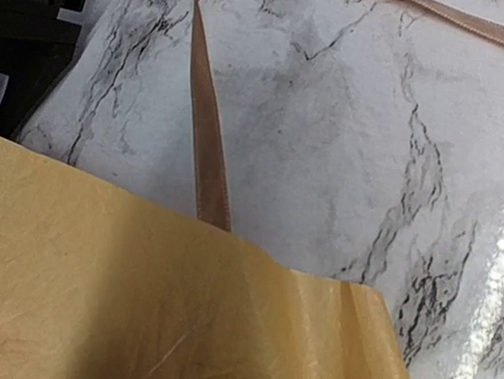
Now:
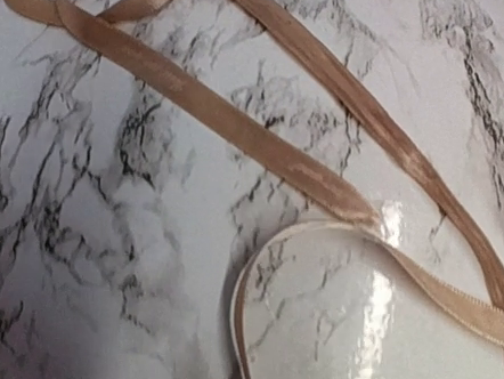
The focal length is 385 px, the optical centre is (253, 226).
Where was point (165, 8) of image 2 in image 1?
out of view
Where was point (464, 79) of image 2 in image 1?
out of view
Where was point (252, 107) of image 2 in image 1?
out of view
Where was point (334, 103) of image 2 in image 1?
out of view
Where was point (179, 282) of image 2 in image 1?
out of view
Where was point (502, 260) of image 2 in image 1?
out of view
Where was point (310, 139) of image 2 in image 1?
out of view
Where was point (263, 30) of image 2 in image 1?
out of view
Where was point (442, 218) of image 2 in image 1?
out of view
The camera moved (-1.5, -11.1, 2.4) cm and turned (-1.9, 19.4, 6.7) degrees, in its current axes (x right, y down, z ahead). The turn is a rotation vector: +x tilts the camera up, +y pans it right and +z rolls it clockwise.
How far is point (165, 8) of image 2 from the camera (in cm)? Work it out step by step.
In image 1: out of view, so can't triangulate
Depth by eye: about 12.0 cm
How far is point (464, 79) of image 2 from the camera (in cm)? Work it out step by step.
In image 1: out of view, so can't triangulate
Depth by eye: about 12.3 cm
